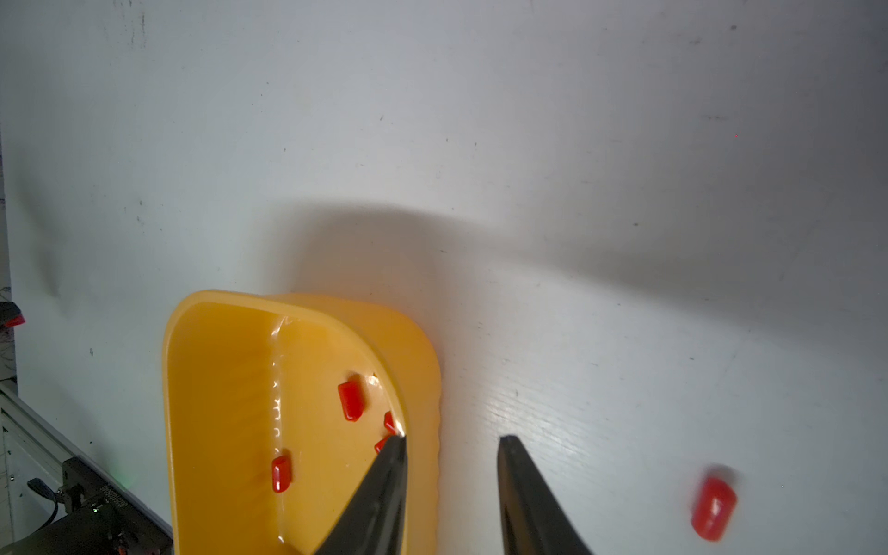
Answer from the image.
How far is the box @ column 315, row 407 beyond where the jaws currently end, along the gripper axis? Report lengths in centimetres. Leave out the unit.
9.6

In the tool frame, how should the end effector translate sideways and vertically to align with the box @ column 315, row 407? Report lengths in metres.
0.092 to the left, 0.089 down

